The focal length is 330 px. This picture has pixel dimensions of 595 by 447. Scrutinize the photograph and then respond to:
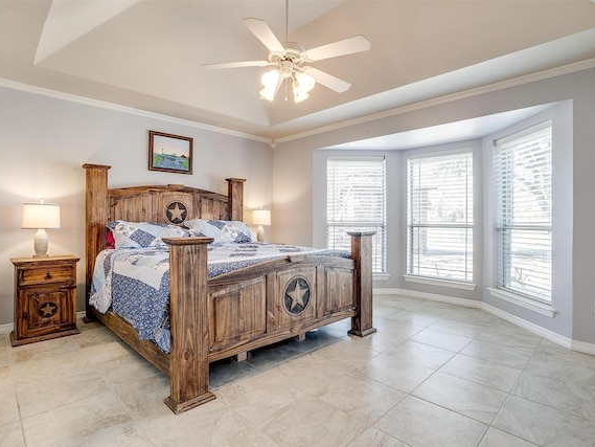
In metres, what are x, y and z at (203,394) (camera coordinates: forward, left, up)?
(2.06, 0.60, -1.08)

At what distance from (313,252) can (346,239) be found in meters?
2.17

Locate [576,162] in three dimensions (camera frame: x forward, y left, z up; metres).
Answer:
(2.95, -2.46, 0.54)

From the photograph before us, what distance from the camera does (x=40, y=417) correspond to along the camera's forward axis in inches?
73.3

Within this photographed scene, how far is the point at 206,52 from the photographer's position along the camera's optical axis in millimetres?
3677

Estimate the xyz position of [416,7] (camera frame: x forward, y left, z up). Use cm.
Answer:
(290, -104, 189)

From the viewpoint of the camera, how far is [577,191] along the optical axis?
2947 millimetres

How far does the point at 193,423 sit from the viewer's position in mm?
1830

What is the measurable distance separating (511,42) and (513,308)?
2749 mm

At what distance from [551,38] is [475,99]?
993 millimetres

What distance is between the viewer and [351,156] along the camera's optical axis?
512 centimetres

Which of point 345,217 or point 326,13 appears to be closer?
point 326,13

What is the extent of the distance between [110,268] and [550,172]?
14.6 feet

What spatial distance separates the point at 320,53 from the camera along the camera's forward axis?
2314 millimetres

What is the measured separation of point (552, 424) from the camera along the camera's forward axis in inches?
74.0

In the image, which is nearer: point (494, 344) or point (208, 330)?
point (208, 330)

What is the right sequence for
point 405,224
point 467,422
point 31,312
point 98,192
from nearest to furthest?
point 467,422, point 31,312, point 98,192, point 405,224

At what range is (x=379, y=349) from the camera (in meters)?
2.92

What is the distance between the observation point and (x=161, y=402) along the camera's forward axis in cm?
203

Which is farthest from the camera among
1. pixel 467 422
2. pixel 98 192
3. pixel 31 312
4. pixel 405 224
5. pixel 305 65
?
pixel 405 224

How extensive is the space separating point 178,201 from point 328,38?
2732 mm

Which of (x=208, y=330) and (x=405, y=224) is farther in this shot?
(x=405, y=224)

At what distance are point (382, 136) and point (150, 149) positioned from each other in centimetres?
304
